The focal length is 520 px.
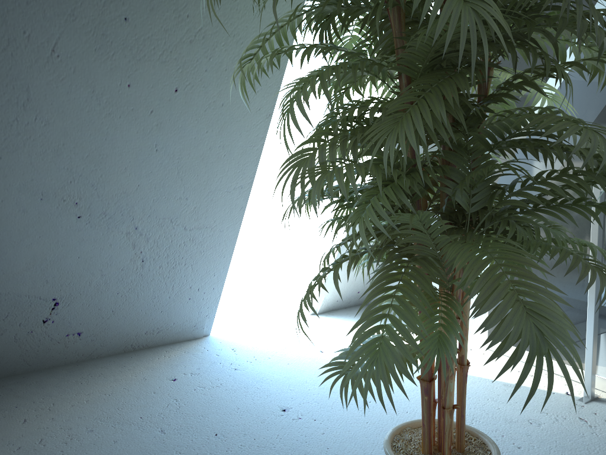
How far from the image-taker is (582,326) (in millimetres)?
2217

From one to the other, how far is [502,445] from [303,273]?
5.75ft

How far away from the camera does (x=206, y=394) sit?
2.23 meters

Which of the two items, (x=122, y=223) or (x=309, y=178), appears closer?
(x=309, y=178)

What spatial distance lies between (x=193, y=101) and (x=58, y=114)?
451 millimetres

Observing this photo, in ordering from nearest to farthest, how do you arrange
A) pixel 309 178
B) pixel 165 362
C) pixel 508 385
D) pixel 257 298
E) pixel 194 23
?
pixel 309 178 < pixel 194 23 < pixel 508 385 < pixel 165 362 < pixel 257 298

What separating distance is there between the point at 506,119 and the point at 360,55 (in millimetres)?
421

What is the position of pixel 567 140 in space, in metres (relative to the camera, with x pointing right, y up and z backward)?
(1.11, 0.37, -2.20)

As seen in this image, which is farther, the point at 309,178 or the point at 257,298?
the point at 257,298

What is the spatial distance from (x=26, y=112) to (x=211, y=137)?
0.64 meters

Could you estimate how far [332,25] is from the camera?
131cm

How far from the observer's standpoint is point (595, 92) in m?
2.08

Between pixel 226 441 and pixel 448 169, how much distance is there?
50.8 inches

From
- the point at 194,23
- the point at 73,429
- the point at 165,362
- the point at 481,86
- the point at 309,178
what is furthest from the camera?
the point at 165,362

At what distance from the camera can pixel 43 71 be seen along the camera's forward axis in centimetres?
160

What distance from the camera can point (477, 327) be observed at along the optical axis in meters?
2.71

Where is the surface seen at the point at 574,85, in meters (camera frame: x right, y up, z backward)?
(1.12, 0.58, -2.15)

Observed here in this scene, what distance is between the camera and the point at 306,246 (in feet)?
10.8

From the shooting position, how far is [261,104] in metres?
2.04

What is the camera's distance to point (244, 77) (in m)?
1.37

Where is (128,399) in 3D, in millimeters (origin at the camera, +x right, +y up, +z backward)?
(-734, -722, -2211)

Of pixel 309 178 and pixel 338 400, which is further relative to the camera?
pixel 338 400

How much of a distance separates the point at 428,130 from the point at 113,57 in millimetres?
1118
